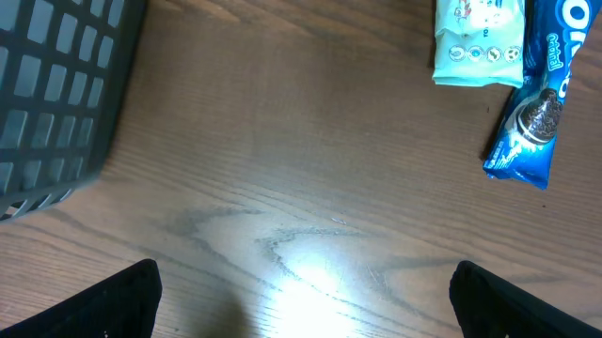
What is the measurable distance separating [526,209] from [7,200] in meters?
0.43

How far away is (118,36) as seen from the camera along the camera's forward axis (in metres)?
0.27

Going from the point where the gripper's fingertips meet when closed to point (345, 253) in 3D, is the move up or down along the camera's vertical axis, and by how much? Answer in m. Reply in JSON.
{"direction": "down", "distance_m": 0.052}

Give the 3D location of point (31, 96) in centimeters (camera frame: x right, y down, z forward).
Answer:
(-18.0, -4.9, 20.0)

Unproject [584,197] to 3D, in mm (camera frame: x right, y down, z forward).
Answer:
(269, 27, 289)

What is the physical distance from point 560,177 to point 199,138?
1.162 ft

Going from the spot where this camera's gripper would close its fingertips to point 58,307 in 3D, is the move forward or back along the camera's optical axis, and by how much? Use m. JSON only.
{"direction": "back", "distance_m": 0.030}

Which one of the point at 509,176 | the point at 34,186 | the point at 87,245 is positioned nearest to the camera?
the point at 34,186

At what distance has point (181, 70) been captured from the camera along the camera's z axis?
30.7 centimetres

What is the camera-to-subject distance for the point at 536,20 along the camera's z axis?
258mm

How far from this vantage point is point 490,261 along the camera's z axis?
29.9 centimetres

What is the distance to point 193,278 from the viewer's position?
0.32 m

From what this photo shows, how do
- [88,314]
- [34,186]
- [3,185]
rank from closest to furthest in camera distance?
1. [88,314]
2. [3,185]
3. [34,186]

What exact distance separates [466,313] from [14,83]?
262mm

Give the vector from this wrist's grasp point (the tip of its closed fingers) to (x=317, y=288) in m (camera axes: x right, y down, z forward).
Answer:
(0.016, 0.088, 0.217)

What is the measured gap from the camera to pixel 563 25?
242 millimetres

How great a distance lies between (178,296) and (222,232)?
8.6cm

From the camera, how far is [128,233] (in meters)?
0.32

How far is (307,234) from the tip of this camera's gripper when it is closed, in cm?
21.6

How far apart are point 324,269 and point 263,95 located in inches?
7.33

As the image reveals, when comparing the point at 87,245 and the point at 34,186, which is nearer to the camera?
the point at 34,186

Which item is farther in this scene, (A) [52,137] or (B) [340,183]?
(B) [340,183]

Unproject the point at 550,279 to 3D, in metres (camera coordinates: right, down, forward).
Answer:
(0.242, 0.108, 0.296)

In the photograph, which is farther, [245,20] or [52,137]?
[245,20]

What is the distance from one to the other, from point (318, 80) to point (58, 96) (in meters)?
0.21

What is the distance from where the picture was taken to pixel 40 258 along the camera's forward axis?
330mm

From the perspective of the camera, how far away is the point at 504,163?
0.27m
